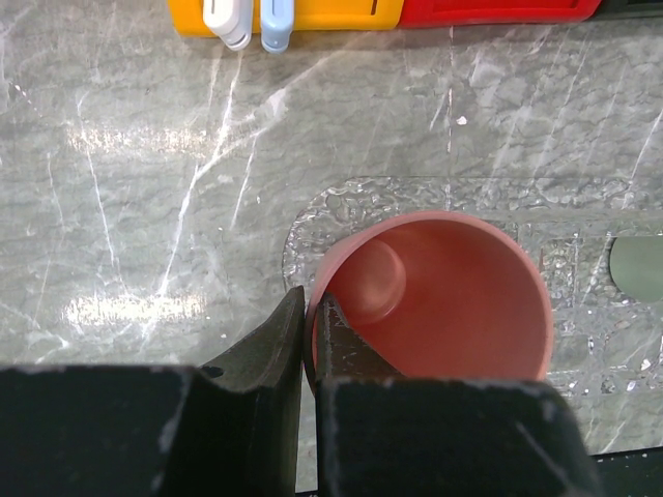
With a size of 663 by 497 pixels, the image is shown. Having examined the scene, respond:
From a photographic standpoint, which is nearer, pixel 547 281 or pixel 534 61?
pixel 534 61

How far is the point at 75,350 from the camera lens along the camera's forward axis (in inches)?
9.65

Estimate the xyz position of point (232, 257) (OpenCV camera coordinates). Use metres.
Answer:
(-0.061, 0.004, 0.254)

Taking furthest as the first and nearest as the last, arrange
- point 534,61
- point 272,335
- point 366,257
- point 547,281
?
1. point 547,281
2. point 534,61
3. point 366,257
4. point 272,335

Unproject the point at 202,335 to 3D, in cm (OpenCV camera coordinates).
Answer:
(-8.1, 5.4, 25.7)

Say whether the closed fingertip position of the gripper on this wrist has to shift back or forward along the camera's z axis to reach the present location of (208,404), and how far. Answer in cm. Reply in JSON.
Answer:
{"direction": "back", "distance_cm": 11.2}

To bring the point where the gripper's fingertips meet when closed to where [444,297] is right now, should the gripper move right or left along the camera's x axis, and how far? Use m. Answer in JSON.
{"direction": "right", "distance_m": 0.061}

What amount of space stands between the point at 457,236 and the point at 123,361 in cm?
21.4

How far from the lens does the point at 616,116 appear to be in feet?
0.936

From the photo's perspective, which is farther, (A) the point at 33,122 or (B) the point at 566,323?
(B) the point at 566,323

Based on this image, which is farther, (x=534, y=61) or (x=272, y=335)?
(x=534, y=61)

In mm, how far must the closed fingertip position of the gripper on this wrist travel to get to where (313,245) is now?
113

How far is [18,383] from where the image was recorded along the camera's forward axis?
0.109 ft

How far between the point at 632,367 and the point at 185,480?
15.14 inches

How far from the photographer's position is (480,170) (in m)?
0.273

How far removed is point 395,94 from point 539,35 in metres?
0.108

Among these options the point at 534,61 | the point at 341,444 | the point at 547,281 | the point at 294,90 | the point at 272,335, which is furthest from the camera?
the point at 547,281

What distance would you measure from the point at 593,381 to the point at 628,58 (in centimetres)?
23.8

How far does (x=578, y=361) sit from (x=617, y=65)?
216 millimetres

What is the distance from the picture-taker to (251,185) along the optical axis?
0.250 meters

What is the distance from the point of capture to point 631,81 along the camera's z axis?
11.18 inches

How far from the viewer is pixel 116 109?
9.12 inches

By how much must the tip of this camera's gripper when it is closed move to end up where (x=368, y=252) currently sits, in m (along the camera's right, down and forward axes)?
(0.027, -0.017, 0.075)

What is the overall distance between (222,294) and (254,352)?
17.6 cm

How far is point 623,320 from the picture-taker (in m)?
0.308

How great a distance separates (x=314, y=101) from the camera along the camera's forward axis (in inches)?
9.83

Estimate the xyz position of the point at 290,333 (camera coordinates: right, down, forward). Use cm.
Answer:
(-1.0, 2.0, 10.0)
